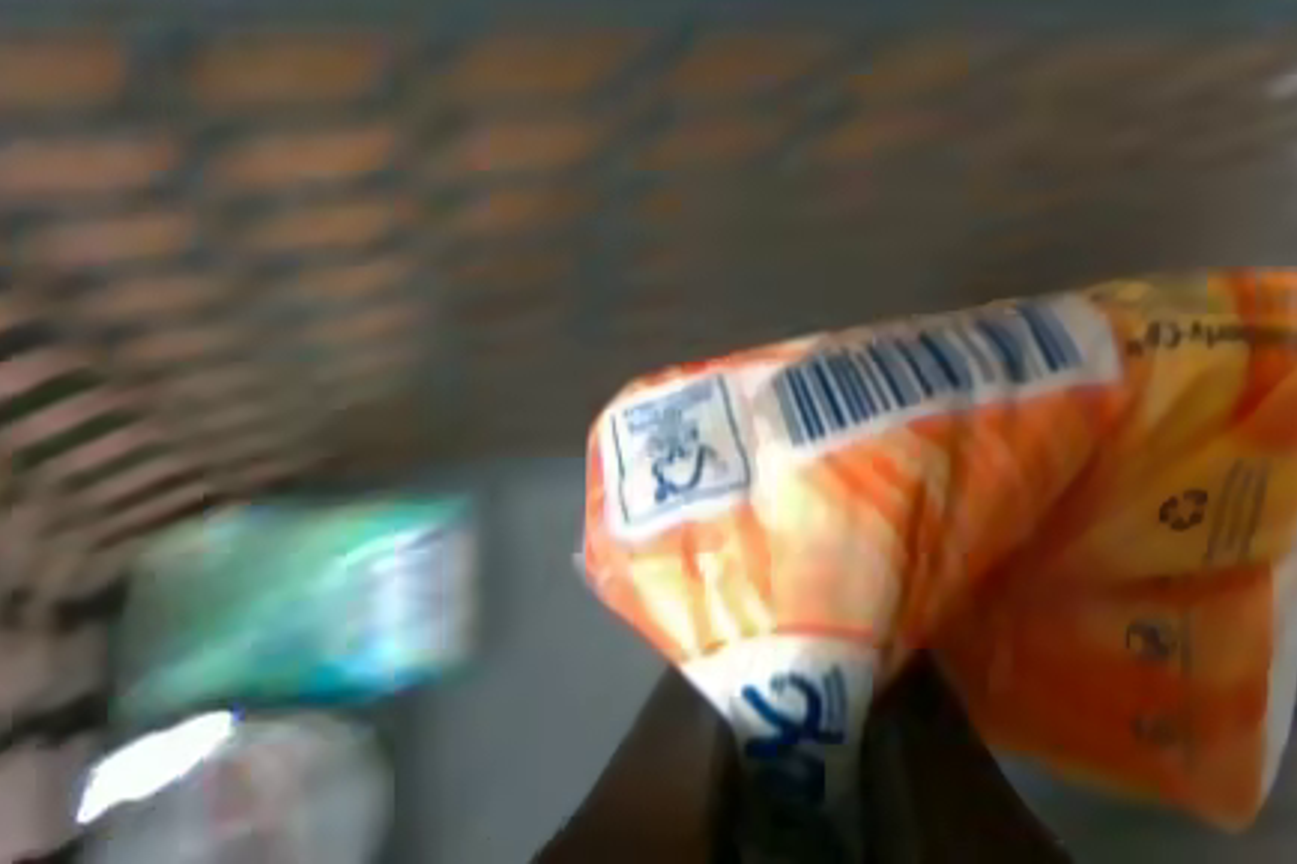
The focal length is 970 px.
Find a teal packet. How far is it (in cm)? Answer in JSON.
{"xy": [303, 599], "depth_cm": 30.5}
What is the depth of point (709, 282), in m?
0.253
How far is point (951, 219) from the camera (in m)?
0.253
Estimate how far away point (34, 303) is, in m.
0.190
